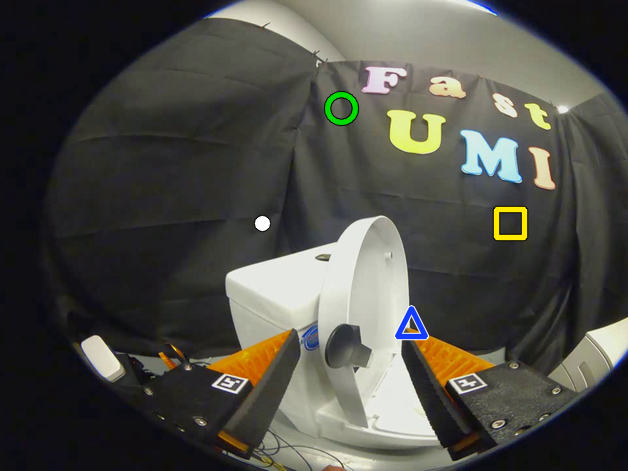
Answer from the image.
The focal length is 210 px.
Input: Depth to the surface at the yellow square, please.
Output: 726 millimetres
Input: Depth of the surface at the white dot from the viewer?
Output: 1020 millimetres
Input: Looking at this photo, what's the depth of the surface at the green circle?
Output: 1008 millimetres
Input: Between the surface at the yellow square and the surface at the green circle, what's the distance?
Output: 1157 millimetres
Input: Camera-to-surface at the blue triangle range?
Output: 950 millimetres
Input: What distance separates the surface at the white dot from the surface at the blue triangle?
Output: 953 millimetres
